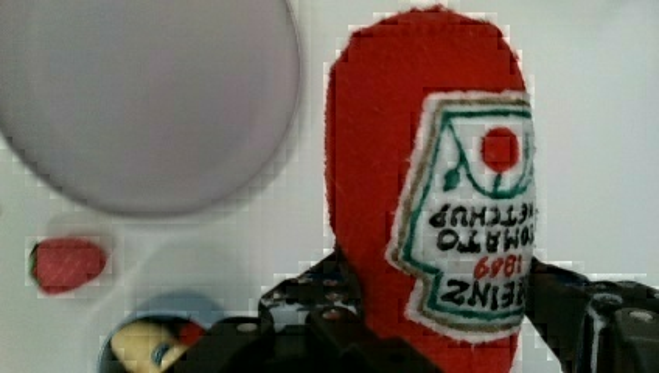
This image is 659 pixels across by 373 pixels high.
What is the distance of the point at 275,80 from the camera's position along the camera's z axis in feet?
1.184

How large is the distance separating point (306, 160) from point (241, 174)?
1.99 inches

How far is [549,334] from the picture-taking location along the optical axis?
14.0cm

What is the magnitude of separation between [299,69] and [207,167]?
0.334ft

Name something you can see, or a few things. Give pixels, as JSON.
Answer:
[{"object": "ketchup", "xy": [418, 156]}]

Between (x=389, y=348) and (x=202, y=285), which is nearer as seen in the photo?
(x=389, y=348)

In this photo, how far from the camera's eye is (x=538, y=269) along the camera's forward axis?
0.147 m

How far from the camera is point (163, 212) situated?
0.363 metres

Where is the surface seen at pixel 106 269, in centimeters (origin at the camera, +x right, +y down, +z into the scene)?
(-17.3, 6.6, 36.0)

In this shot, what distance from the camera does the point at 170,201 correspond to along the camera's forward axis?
363mm

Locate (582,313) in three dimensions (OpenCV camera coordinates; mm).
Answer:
(62, 33, 123)

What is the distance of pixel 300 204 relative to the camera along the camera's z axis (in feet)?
1.182

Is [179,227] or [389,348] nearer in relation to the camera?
[389,348]

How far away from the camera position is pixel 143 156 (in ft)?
1.185

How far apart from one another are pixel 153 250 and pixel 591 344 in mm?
315

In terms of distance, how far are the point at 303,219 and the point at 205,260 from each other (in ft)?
0.259

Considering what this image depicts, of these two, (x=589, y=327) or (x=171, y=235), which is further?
(x=171, y=235)

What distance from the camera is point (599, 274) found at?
0.338 metres
